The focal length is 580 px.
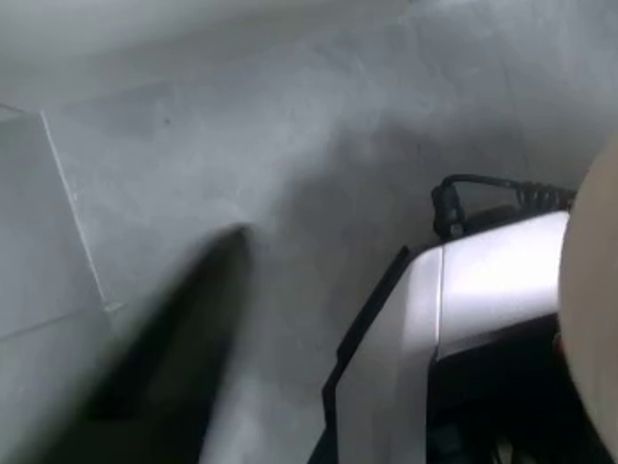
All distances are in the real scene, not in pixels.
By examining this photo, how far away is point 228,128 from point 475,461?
0.467m

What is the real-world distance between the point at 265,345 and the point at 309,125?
276 mm

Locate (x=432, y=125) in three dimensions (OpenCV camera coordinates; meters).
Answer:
(0.151, -0.129, 0.692)

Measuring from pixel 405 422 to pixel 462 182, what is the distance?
0.225 m

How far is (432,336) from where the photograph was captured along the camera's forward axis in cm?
48.5

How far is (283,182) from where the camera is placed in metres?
0.718

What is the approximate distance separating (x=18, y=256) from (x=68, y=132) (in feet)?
0.603

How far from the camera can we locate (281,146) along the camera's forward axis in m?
0.719

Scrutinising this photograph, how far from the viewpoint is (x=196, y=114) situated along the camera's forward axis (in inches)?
28.51

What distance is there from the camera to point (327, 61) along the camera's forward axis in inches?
27.65

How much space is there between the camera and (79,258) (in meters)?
0.722

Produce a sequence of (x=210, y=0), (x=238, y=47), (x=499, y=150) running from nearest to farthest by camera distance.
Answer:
(x=210, y=0)
(x=238, y=47)
(x=499, y=150)

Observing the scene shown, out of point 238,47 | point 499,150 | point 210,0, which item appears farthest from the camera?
point 499,150

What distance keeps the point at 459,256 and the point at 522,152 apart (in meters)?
0.278

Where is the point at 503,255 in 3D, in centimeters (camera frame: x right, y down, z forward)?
(16.5, 1.9, 47.1)

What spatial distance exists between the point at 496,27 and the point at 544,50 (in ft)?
0.210

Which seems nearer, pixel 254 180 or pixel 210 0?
pixel 210 0

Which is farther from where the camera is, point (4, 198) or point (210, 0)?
point (4, 198)

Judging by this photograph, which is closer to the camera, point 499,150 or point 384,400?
point 384,400

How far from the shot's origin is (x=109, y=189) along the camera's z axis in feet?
2.408

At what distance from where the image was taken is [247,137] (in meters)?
0.721

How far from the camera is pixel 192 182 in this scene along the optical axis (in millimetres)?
727

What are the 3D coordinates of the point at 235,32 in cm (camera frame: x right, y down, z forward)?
(-5.8, -16.6, 51.3)
